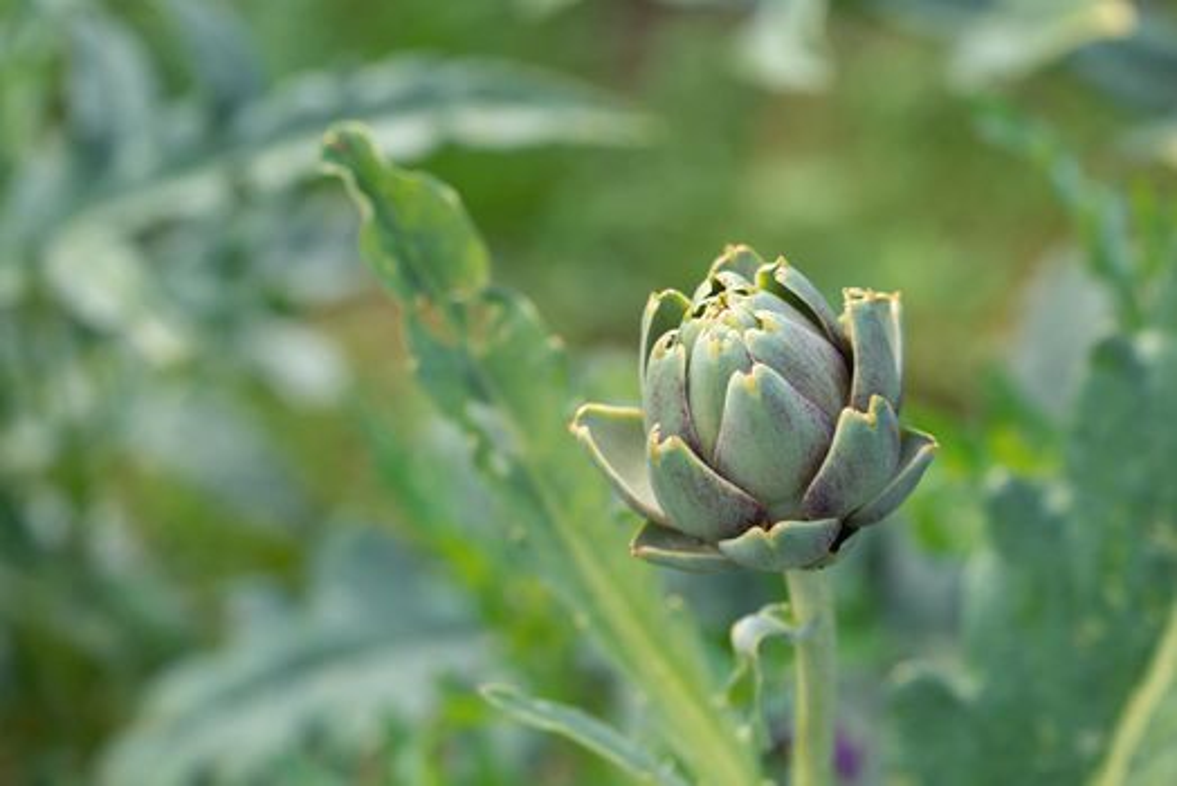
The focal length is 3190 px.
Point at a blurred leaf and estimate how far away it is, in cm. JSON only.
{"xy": [371, 97], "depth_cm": 144.1}
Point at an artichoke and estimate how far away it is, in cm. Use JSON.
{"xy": [758, 423], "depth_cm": 80.7}
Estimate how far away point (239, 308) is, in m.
1.569
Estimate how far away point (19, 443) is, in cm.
163.2
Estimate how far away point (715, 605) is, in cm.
148.4
